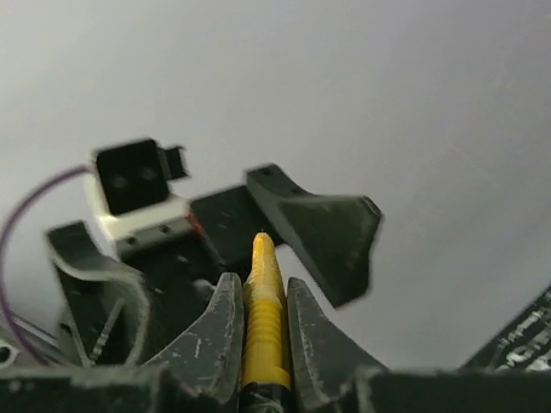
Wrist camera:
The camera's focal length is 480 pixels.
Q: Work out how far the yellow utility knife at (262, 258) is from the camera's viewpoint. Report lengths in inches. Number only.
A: 6.1
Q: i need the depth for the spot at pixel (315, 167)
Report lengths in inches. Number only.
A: 27.0
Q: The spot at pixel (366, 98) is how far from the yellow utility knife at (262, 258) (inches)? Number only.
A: 21.4
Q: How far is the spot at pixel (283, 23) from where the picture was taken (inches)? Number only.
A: 24.6
